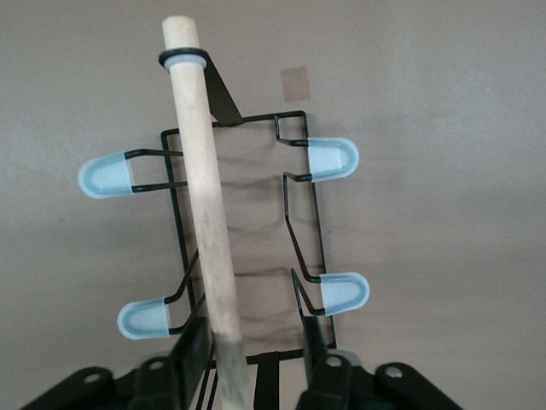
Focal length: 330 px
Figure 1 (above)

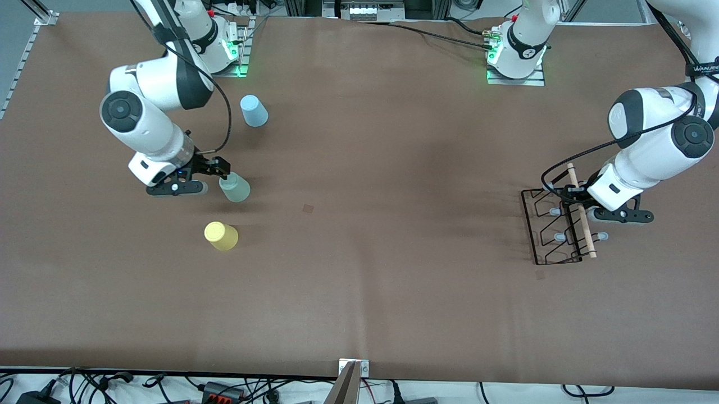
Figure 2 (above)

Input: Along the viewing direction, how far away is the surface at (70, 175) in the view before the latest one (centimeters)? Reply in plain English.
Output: Around 30.6 centimetres.
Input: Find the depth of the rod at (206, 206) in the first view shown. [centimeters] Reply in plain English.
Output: Around 13.0 centimetres.
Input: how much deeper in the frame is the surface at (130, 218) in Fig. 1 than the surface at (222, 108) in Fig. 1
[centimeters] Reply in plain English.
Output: I'd say 9.0 centimetres.
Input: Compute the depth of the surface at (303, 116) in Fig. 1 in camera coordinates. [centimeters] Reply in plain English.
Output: Roughly 30.1 centimetres.
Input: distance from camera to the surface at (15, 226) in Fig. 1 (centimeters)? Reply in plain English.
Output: That's 31.1 centimetres.
